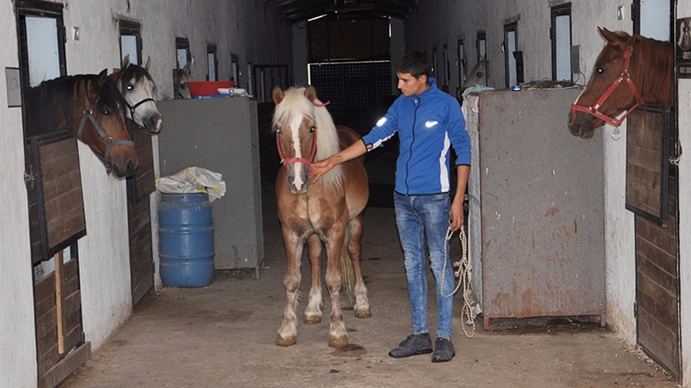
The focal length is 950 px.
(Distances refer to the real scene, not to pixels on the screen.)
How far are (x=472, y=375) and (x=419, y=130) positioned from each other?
141cm

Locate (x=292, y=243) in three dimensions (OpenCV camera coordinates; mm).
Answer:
(-338, 321, 6109)

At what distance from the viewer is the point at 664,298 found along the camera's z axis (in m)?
5.02

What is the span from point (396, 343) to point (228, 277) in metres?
2.69

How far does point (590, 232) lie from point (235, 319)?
2545 mm

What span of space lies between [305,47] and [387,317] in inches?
914

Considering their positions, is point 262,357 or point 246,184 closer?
point 262,357

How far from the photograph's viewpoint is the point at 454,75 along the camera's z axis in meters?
15.4

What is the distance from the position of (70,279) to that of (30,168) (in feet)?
3.10

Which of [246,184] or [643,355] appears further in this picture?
[246,184]

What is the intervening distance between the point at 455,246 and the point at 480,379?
4.51 metres

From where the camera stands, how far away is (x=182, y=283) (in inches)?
309

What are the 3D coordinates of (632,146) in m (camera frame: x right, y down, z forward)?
(1.63, -0.27, 5.39)

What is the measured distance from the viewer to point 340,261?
6.88m

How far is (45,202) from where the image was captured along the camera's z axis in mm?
4891

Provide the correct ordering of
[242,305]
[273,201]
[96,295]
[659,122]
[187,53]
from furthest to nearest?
1. [273,201]
2. [187,53]
3. [242,305]
4. [96,295]
5. [659,122]

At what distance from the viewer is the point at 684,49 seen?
457 centimetres

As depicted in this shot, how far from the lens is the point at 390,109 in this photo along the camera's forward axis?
18.5 feet

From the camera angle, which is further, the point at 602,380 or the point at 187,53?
the point at 187,53

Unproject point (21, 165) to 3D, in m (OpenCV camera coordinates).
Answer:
(-1.59, -0.14, 4.66)

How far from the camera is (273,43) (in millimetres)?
21734

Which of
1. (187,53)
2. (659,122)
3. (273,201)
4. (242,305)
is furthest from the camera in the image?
(273,201)

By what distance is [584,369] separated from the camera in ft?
17.4
